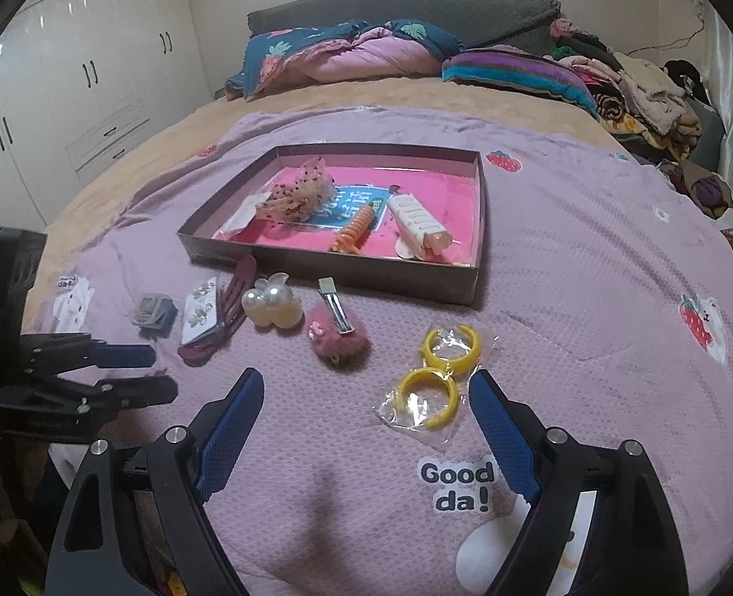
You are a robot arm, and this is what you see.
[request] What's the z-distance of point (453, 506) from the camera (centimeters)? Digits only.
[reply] 13.2
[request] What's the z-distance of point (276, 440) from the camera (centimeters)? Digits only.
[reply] 16.9
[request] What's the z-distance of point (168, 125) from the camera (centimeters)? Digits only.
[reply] 183.8
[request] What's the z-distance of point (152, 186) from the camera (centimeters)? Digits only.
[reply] 42.7
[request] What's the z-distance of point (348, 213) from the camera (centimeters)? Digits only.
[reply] 31.9
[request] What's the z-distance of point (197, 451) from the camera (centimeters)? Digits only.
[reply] 6.6
